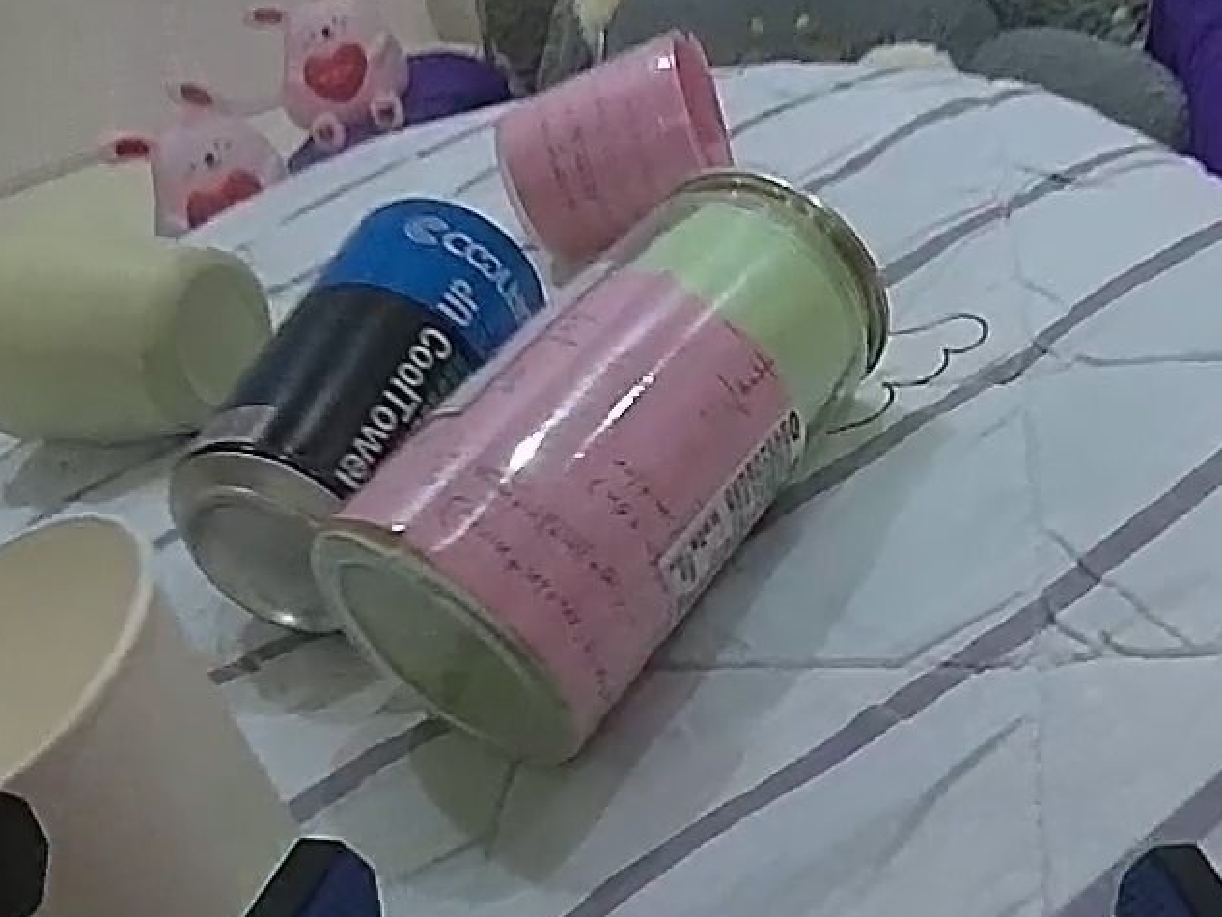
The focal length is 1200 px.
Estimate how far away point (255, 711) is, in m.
0.27
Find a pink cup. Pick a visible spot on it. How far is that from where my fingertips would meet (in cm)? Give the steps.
Where the fingertips would meet: pixel (750, 884), depth: about 12.9 cm
Pink cup: pixel (595, 151), depth: about 36.4 cm
Ahead = object depth - fingertip depth = 36.4 - 12.9 = 23.5 cm
Right of the fingertips: about -4.7 cm
Down from the fingertips: about -16.5 cm
Total distance = sqrt(ahead^2 + right^2 + down^2) = sqrt(23.5^2 + (-4.7)^2 + (-16.5)^2) = 29.1 cm
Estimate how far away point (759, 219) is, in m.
0.26
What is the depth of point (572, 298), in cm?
25.0
